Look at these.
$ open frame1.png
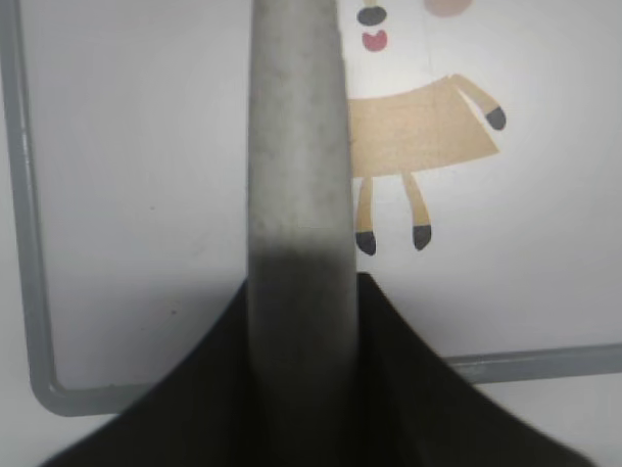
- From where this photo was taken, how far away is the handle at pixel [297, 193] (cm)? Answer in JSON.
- {"estimate_cm": 8.3}
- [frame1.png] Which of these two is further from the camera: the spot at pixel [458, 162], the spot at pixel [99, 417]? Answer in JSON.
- {"estimate": "spot at pixel [99, 417]"}
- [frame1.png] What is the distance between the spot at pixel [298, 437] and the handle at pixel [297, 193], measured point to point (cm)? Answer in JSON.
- {"estimate_cm": 4.0}
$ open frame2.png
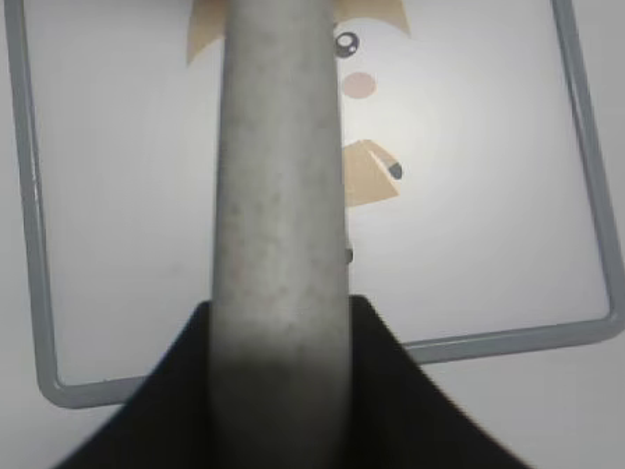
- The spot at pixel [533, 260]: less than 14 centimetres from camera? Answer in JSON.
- {"estimate": false}
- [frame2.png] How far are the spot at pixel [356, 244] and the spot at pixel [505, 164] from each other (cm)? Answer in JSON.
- {"estimate_cm": 6.4}
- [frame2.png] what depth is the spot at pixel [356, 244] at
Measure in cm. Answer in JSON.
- {"estimate_cm": 26.0}
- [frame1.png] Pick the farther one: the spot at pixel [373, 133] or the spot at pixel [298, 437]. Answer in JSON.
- {"estimate": "spot at pixel [373, 133]"}
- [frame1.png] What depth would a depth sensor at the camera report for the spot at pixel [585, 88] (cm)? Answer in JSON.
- {"estimate_cm": 13.1}
